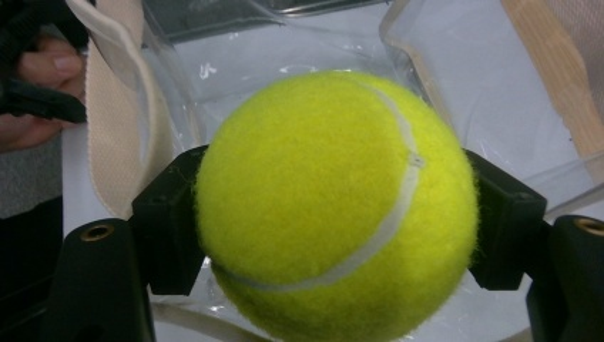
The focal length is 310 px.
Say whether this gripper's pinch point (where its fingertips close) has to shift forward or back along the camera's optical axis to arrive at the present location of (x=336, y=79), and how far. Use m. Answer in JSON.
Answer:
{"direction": "back", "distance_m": 0.036}

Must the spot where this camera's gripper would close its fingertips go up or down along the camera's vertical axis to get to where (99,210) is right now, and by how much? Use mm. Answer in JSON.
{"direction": "down", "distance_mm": 28}

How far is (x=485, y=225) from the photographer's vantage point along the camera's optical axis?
8.0cm

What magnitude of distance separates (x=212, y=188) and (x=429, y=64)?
31.8 cm

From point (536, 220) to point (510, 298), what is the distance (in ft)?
0.798

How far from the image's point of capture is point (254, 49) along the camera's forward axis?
0.331 metres

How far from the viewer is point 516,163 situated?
0.953ft

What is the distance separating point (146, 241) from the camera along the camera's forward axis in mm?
75

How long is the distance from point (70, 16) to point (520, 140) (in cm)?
40.0

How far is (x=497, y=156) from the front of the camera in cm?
29.2

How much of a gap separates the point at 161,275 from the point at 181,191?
0.071 feet

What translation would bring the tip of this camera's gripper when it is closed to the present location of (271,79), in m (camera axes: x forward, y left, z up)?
(0.215, 0.040, 0.106)

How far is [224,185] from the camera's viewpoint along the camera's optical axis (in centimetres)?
6.8

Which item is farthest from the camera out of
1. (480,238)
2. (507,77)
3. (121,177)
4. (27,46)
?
(507,77)

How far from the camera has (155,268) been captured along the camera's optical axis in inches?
3.03

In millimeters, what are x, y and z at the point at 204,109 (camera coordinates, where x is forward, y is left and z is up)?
(319, 99, 65)

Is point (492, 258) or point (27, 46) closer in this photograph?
point (492, 258)

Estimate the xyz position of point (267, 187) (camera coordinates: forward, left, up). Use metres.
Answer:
(0.063, 0.007, -0.003)

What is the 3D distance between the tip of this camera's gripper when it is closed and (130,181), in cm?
9.0

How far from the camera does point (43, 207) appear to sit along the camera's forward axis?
1.406 feet

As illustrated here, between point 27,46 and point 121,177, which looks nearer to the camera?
point 121,177

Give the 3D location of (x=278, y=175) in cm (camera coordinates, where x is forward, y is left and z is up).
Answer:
(6.3, 0.4, -0.1)

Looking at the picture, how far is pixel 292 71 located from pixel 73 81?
19.7cm

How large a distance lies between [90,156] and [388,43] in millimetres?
248

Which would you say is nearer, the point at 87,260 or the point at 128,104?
the point at 87,260

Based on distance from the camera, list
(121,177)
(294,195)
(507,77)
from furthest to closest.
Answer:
(507,77) → (121,177) → (294,195)

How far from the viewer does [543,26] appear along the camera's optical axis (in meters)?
0.326
